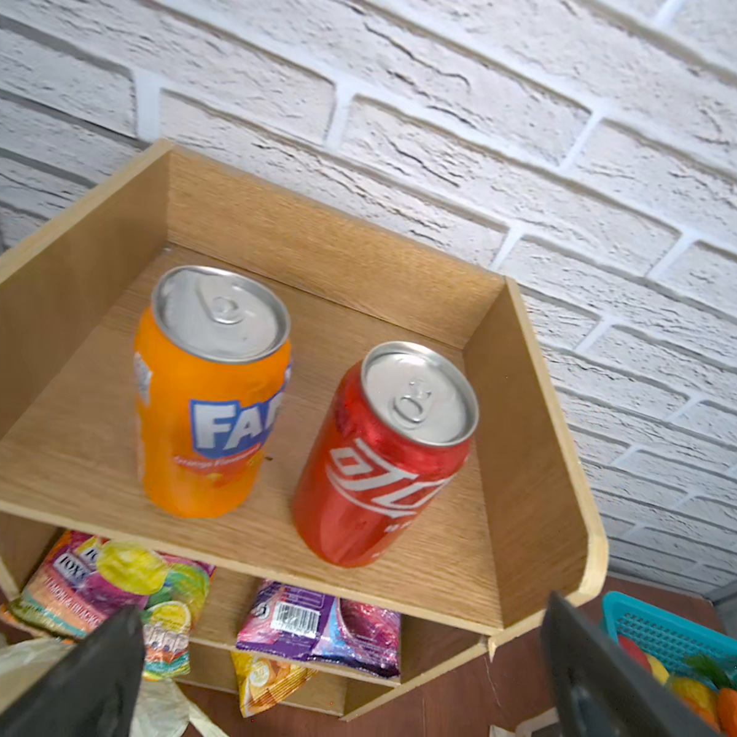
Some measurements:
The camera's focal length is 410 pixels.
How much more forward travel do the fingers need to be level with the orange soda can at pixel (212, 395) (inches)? 3.1
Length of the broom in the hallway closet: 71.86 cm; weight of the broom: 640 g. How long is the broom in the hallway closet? The broom in the hallway closet is 71.86 cm long.
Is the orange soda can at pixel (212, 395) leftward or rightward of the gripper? left
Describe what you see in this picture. Two drink cans, one orange and one red, stand on a wooden shelf by a white brick-patterned wall, with colourful snack packets below and a blue basket off to the right.
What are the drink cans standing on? A wooden shelf.
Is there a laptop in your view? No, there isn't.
